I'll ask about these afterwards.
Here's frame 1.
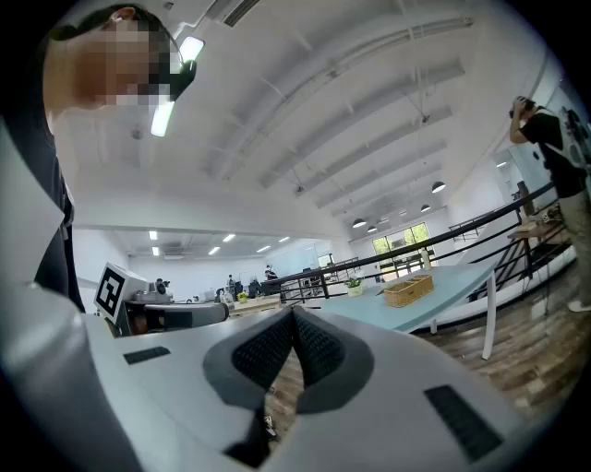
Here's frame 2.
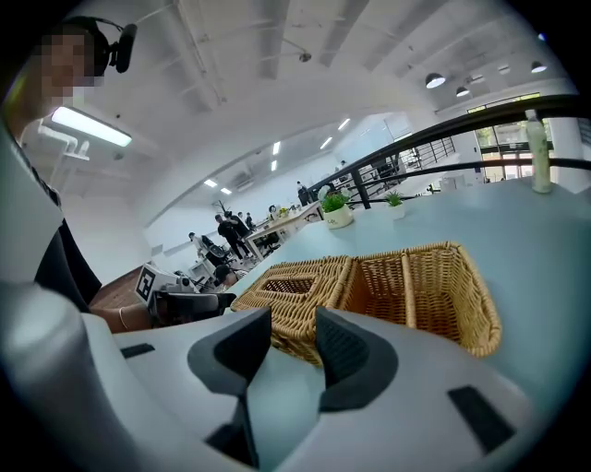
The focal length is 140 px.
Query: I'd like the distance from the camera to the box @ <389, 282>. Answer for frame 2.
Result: Roughly 0.17 m from the viewpoint.
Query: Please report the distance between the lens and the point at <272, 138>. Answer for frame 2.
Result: About 2.29 m.
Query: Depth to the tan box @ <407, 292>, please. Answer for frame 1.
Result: About 0.59 m from the camera.
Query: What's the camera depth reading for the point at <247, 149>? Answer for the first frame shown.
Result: About 2.23 m from the camera.
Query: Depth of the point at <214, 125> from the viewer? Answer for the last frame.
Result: Around 2.01 m.
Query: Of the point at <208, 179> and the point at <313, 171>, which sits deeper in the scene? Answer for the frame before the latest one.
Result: The farther one is the point at <313, 171>.
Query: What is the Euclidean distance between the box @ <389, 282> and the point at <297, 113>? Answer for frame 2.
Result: My estimate is 3.32 m.
